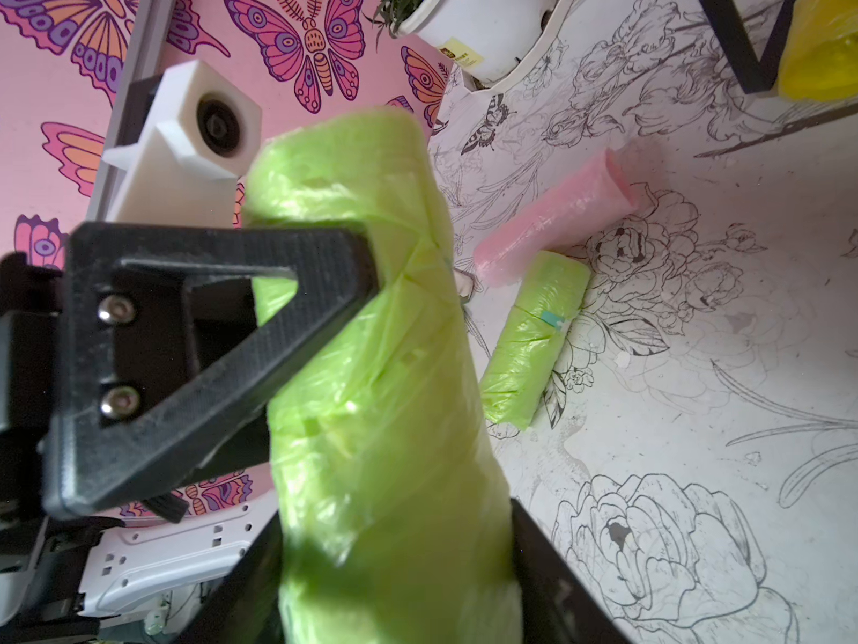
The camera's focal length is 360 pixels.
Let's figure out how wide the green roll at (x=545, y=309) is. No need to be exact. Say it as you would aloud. forty-nine millimetres
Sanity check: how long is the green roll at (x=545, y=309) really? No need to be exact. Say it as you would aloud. one hundred thirty-nine millimetres
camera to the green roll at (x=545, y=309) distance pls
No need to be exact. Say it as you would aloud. two hundred ninety-two millimetres
